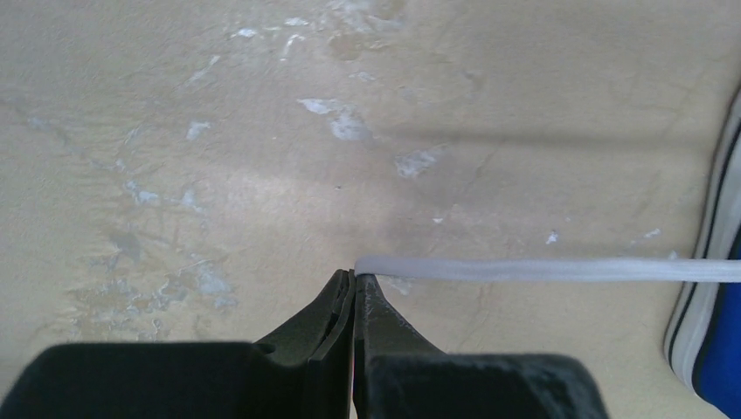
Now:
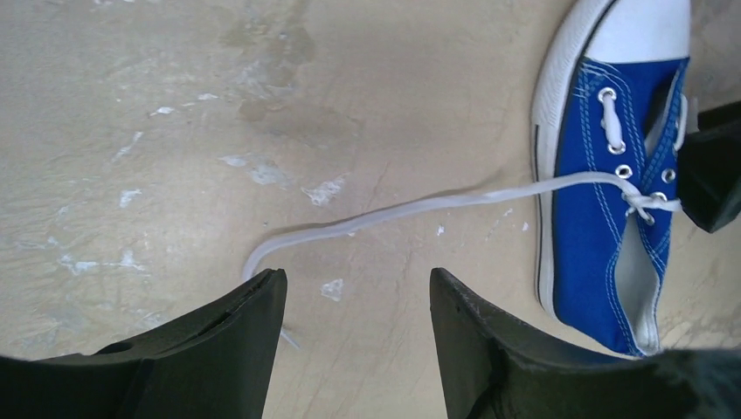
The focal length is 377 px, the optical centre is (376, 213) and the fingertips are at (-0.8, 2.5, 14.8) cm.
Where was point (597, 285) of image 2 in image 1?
out of view
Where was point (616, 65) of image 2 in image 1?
out of view
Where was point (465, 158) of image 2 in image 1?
[610, 151]
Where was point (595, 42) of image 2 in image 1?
out of view
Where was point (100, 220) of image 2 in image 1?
[167, 150]
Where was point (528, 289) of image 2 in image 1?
[654, 340]
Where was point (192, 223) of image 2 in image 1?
[258, 171]
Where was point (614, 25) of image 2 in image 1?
out of view
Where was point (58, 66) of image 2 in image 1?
out of view
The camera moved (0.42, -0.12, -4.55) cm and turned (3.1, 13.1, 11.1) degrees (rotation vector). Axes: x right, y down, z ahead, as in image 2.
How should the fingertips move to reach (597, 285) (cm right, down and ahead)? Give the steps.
Match in image 1: out of view, so can't triangulate
Depth by eye ≈ 26.8 cm
Right of the camera ≈ 15.9 cm
Down from the camera ≈ 5.2 cm
Offset = (right, down, depth) − fingertips = (15.9, 5.2, 26.8) − (-0.8, 2.5, 14.8) = (16.7, 2.7, 12.0) cm
Would closing now pinch that exact spot? no
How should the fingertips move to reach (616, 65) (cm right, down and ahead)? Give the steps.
Match in image 1: out of view, so can't triangulate
Depth by eye ≈ 21.6 cm
Right of the camera ≈ 14.0 cm
Down from the camera ≈ -8.6 cm
Offset = (right, down, depth) − fingertips = (14.0, -8.6, 21.6) − (-0.8, 2.5, 14.8) = (14.8, -11.1, 6.8) cm
Would closing now pinch that exact spot? no
